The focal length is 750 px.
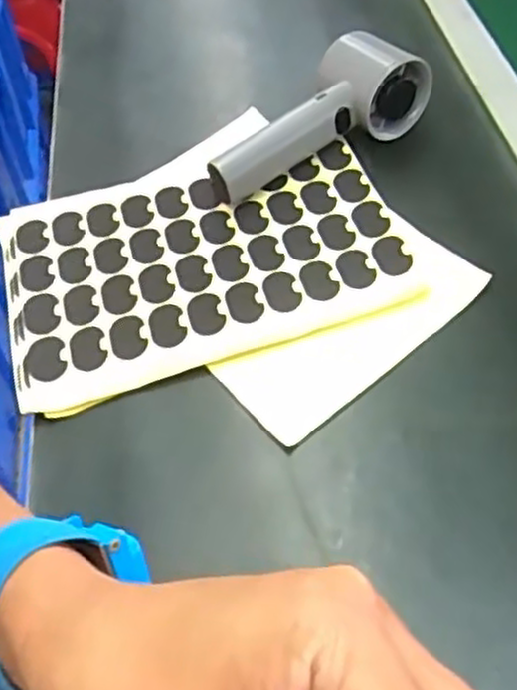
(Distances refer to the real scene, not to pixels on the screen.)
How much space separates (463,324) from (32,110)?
37.89 inches

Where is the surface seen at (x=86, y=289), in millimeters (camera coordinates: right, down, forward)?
(-101, -33, 444)

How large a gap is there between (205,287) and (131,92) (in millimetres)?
221

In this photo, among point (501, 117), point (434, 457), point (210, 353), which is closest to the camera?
point (434, 457)

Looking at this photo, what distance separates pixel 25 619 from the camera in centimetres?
20.5

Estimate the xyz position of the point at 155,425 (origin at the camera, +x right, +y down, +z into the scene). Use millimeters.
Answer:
(-53, 41, 401)

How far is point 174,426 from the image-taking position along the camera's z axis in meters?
0.399

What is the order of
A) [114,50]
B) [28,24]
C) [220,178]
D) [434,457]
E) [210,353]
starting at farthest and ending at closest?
[28,24]
[114,50]
[220,178]
[210,353]
[434,457]

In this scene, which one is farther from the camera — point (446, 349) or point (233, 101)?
point (233, 101)

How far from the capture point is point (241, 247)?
0.451 m

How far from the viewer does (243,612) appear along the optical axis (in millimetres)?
176

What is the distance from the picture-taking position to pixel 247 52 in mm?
584

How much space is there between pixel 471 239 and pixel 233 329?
0.492ft

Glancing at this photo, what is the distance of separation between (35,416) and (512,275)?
0.267 metres

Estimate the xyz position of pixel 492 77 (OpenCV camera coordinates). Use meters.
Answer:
(0.176, -0.201, 0.543)

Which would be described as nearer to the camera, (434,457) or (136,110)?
(434,457)

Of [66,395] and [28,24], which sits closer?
[66,395]

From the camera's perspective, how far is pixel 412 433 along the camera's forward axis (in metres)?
0.377

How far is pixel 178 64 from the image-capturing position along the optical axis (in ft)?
1.936

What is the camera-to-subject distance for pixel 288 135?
46.9 cm

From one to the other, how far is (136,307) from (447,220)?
0.634 ft

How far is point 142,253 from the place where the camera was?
18.03 inches

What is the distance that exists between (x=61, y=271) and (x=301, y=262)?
14.6 centimetres
